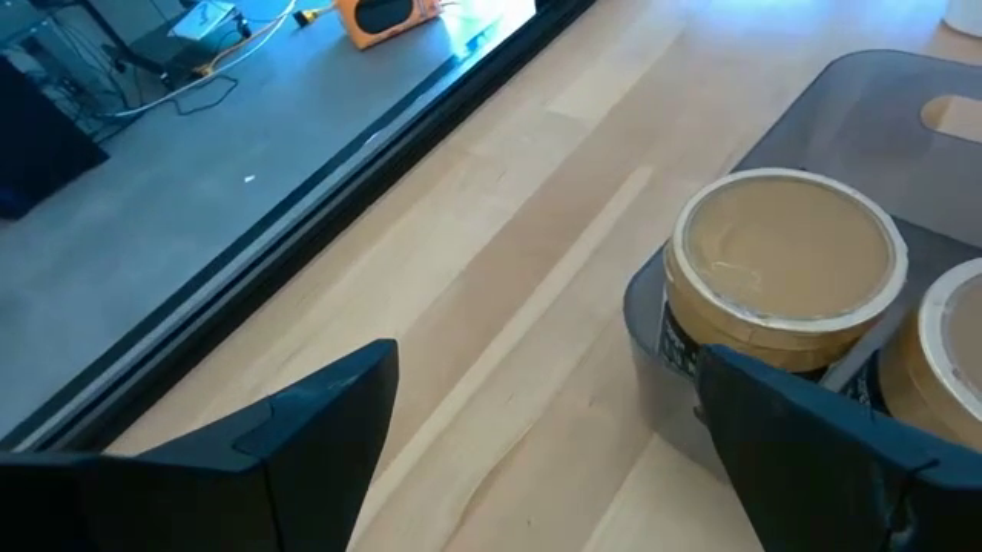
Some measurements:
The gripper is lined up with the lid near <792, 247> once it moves 7 centimetres to the right and 2 centimetres up.
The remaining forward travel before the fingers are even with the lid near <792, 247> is 3 centimetres.
